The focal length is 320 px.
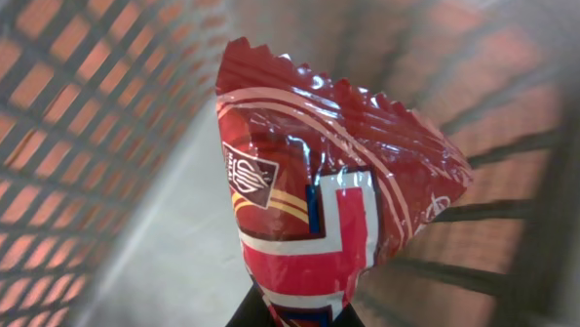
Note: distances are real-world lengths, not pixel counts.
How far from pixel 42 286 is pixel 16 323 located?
0.033m

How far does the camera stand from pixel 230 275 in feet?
1.101

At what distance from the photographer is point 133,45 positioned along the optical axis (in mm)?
265

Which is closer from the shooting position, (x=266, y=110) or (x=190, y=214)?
(x=266, y=110)

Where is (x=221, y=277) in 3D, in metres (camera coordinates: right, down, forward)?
(-0.073, 0.122, 0.335)

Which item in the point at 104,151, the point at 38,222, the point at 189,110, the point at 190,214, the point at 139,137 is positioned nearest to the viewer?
the point at 38,222

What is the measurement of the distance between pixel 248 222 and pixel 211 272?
29.9 centimetres

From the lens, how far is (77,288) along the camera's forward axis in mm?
323

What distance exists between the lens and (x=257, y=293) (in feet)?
0.231

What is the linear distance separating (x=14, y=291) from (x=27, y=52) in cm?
19.2

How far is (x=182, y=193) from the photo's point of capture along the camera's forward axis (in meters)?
0.356

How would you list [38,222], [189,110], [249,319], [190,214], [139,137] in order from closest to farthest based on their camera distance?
[249,319] → [38,222] → [139,137] → [190,214] → [189,110]

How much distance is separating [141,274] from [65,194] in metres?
0.122

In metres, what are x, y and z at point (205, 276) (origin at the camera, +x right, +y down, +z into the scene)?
(-0.090, 0.121, 0.336)

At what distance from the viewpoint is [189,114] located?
1.234ft

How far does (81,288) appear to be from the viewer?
326 millimetres

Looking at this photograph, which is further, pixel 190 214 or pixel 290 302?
pixel 190 214

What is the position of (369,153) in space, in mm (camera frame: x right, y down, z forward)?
(17, -2, 69)

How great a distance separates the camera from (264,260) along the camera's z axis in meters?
0.065

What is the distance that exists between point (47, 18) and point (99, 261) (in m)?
0.245

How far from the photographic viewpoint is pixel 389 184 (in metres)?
0.068

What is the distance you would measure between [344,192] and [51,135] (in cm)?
24.8
